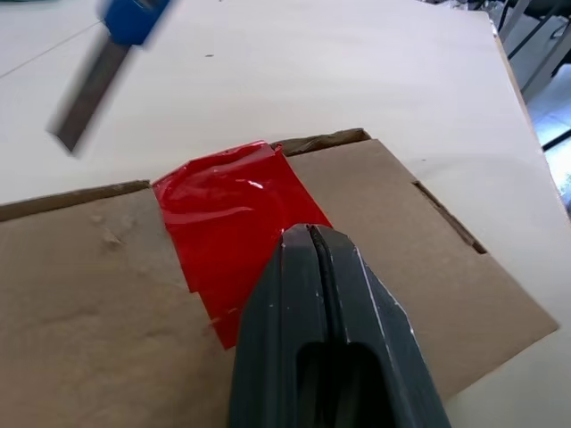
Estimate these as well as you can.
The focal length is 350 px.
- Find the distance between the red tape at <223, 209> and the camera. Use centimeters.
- 11.3 centimeters
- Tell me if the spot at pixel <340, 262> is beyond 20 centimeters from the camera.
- no
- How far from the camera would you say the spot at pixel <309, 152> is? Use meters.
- 0.139 meters
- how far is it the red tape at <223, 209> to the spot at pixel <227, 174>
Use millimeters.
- 15 millimeters
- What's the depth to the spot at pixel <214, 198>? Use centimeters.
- 11.5 centimeters
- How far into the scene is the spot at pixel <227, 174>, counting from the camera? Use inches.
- 4.8 inches
